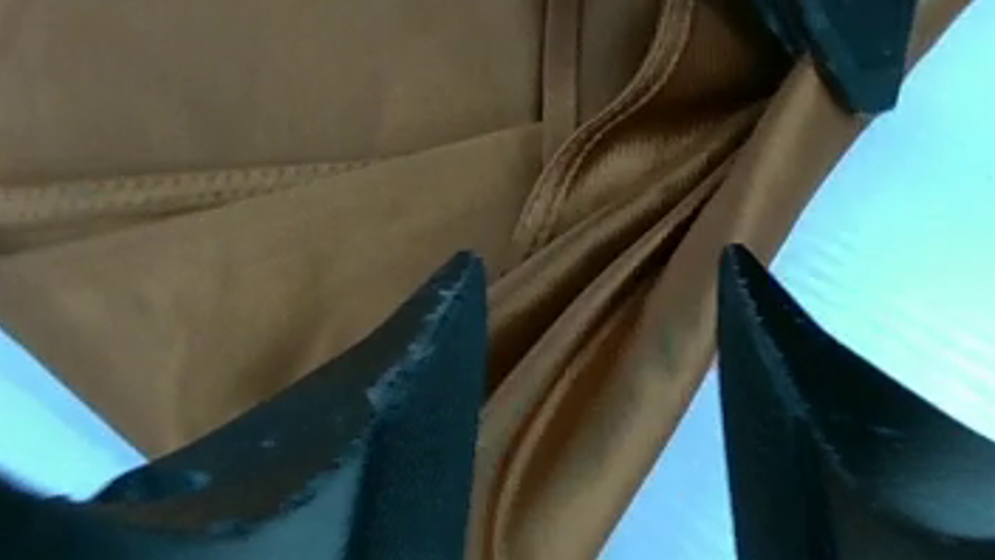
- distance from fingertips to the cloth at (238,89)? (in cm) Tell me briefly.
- Roughly 15.6 cm.
